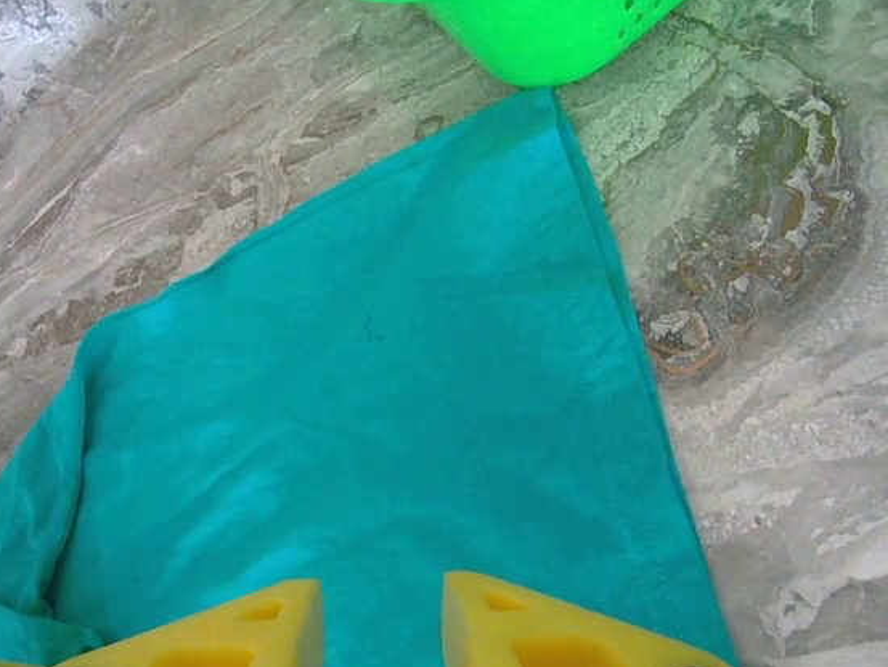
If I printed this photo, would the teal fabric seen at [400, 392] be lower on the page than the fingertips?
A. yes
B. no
B.
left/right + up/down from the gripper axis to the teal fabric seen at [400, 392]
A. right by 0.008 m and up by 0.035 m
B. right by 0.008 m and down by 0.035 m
B.
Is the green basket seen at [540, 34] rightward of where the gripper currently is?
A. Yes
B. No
A.
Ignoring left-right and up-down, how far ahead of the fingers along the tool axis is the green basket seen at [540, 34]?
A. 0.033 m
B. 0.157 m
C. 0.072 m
B.
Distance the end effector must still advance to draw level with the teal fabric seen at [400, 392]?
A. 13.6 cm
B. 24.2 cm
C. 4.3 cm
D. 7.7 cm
A.
